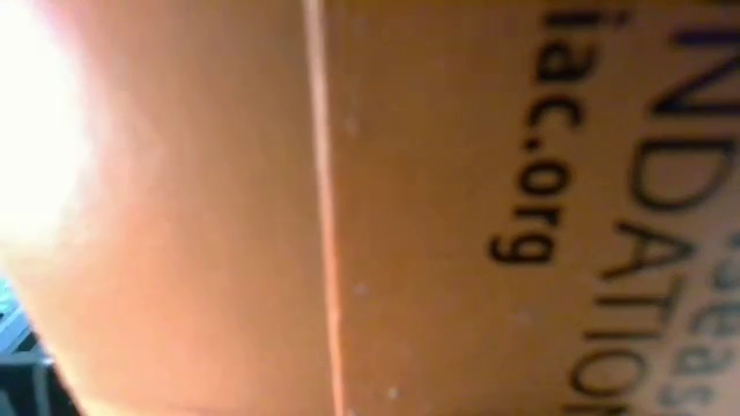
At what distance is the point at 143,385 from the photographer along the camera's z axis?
0.116 ft

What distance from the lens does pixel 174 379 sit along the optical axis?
0.040m

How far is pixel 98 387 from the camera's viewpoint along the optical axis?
0.035 metres
